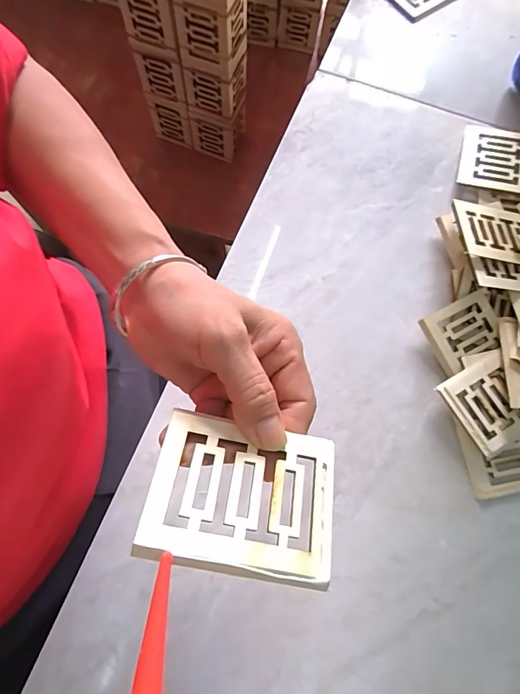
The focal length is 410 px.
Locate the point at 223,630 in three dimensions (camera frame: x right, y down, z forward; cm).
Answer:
(-2.6, 20.4, 28.8)

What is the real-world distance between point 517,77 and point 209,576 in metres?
0.563

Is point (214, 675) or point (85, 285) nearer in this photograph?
point (214, 675)

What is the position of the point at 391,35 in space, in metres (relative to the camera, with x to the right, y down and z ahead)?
(0.147, -0.349, 0.457)

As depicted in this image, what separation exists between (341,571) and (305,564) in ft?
0.529

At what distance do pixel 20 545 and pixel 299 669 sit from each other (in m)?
0.207

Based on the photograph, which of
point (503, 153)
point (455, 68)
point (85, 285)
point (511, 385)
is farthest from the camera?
point (455, 68)

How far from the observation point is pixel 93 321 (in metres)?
0.338

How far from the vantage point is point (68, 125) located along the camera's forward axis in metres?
0.255

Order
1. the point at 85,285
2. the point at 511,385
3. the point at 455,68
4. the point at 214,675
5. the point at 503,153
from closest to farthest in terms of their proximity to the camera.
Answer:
the point at 214,675 < the point at 511,385 < the point at 85,285 < the point at 503,153 < the point at 455,68

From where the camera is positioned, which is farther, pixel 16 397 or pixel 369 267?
pixel 369 267

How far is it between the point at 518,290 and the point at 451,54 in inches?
11.95

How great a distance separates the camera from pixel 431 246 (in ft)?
1.264

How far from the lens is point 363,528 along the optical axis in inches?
12.23

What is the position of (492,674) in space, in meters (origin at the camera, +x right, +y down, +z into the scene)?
(0.166, 0.233, 0.283)

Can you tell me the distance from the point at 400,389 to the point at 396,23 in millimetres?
421

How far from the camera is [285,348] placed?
213 millimetres

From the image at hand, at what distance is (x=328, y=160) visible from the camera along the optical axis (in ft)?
1.353

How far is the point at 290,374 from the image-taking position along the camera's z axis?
0.211 m

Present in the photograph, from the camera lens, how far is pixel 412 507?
31.6 centimetres

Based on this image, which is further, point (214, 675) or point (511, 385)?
point (511, 385)

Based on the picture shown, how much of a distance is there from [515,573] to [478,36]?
1.807ft

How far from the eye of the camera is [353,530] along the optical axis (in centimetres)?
31.0
